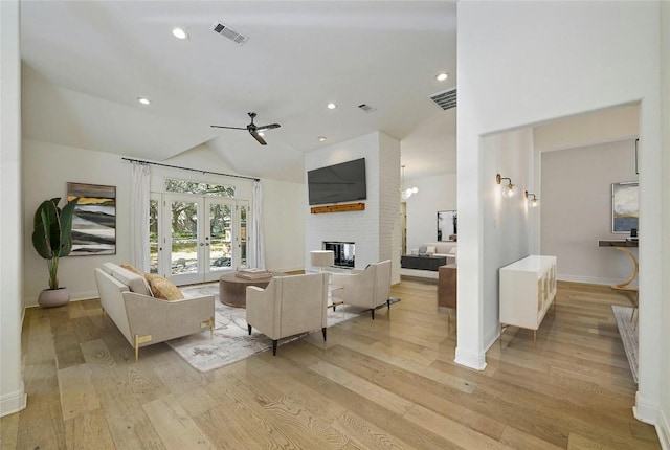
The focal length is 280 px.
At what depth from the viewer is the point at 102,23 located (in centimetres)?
294

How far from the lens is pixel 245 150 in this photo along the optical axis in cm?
679

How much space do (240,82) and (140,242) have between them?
3988 millimetres

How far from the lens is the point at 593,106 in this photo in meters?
2.03

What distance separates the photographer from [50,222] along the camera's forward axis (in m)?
4.52

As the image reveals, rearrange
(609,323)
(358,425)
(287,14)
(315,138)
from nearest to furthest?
(358,425)
(287,14)
(609,323)
(315,138)

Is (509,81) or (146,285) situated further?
(146,285)

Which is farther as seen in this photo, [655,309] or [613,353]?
[613,353]

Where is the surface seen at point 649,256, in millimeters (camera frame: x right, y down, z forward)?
(2124, 216, 1866)

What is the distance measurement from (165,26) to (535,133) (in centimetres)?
749

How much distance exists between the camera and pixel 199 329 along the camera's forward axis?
124 inches

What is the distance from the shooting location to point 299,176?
8.61 metres

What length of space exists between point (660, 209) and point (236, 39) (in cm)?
411

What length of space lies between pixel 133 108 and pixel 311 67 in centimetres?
353

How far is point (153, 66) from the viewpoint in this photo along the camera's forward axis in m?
3.72

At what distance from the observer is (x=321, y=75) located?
4.00m

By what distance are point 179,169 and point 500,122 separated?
6.50 m

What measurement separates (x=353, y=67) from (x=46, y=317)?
5.78 meters

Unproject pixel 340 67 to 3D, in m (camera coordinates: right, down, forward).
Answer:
(0.08, -2.17, 3.80)

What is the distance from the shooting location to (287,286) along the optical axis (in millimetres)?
2857

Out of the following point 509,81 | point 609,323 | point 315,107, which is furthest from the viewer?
point 315,107

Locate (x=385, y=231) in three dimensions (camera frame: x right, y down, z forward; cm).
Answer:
(115, 15, 625)

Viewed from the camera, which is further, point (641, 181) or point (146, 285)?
point (146, 285)
